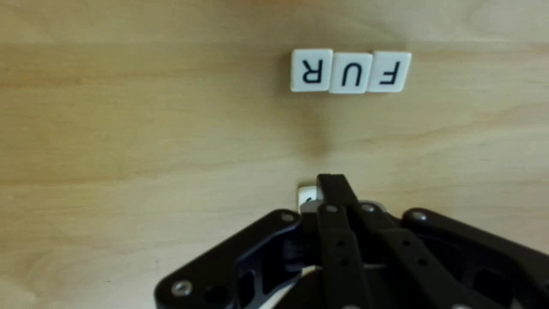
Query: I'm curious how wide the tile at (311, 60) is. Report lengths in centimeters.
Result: 1.8
